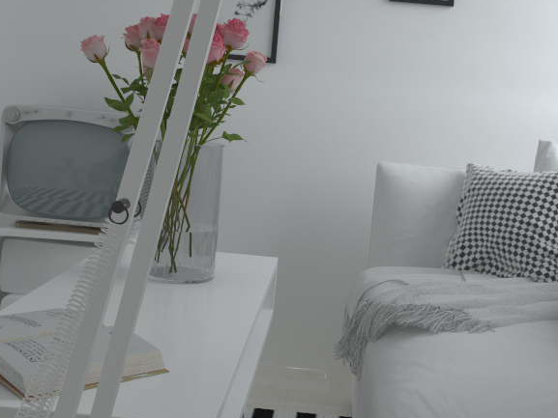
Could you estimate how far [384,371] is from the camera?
181cm

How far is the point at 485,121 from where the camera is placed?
290 centimetres

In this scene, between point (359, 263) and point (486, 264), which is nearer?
point (486, 264)

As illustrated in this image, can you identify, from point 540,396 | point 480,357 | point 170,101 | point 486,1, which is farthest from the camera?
point 486,1

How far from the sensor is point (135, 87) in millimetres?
1870

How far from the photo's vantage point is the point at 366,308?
2168 millimetres

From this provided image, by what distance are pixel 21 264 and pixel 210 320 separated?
1253mm

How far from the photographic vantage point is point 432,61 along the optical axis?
2.88 metres

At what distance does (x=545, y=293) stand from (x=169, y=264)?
3.08 ft

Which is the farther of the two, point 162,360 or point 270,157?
point 270,157

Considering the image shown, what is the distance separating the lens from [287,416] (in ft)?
8.48

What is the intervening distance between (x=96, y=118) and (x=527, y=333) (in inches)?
55.5

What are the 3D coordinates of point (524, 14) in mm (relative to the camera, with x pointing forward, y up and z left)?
(2843, 659, -833)

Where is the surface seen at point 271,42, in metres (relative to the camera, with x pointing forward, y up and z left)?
(2.91, 0.57, 0.03)

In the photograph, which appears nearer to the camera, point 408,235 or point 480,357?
point 480,357

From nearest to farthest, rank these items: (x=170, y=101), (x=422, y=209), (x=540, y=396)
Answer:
(x=540, y=396) < (x=170, y=101) < (x=422, y=209)

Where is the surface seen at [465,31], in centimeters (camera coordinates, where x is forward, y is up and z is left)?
(286, 61, -63)

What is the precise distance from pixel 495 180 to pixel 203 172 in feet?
3.31

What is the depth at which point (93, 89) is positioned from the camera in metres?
2.98

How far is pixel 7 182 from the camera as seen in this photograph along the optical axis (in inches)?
105

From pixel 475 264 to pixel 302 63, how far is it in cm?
94

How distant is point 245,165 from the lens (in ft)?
9.76

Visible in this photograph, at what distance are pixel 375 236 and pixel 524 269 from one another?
533 millimetres
